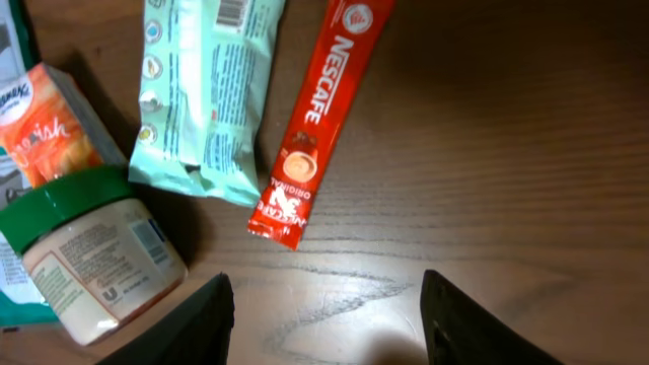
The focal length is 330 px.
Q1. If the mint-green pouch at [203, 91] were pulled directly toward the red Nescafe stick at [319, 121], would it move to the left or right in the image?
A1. right

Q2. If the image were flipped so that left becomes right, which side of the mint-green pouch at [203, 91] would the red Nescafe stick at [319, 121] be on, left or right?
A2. left

